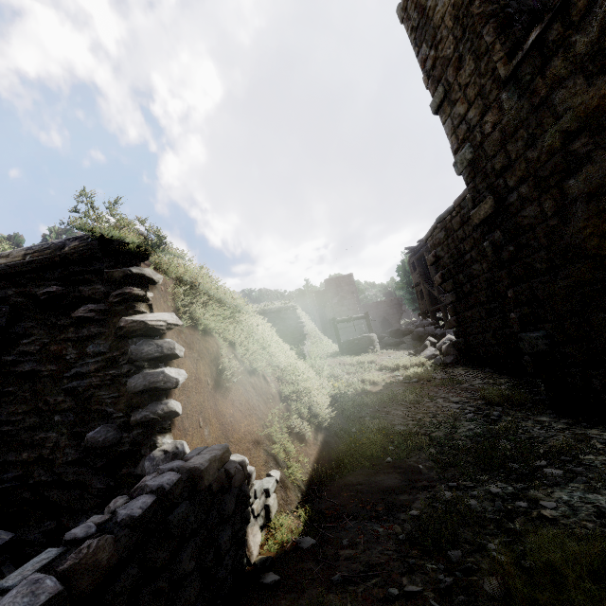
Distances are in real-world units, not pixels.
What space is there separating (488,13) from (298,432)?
7.75 metres

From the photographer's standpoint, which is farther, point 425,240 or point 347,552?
point 425,240

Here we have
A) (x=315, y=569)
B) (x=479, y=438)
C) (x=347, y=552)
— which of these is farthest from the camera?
(x=479, y=438)

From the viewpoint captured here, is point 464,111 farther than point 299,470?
Yes

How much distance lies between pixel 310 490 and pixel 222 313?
2587 mm

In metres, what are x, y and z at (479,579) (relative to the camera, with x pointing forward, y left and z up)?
(1.89, -1.10, -1.72)

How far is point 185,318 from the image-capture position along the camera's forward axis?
333 cm

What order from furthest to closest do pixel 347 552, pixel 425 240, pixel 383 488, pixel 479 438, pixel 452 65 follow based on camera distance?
pixel 425 240, pixel 452 65, pixel 479 438, pixel 383 488, pixel 347 552

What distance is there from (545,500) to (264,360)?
11.4 ft

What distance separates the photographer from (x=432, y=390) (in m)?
7.62

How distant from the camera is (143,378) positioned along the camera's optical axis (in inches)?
93.4

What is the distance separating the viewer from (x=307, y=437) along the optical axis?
4141 mm

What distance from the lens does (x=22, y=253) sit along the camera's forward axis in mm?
3035

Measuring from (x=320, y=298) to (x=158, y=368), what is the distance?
44872 millimetres

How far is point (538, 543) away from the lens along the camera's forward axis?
1.71 m

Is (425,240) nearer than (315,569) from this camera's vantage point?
No

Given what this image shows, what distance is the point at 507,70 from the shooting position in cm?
519

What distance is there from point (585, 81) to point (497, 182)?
6.48 ft

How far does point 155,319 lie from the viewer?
8.50 ft

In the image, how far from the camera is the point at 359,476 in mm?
3791

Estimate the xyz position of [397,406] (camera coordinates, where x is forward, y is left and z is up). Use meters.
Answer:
(6.66, -2.07, -2.28)

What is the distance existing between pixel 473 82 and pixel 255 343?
664 centimetres

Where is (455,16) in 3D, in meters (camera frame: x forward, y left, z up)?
(6.12, -3.09, 5.78)
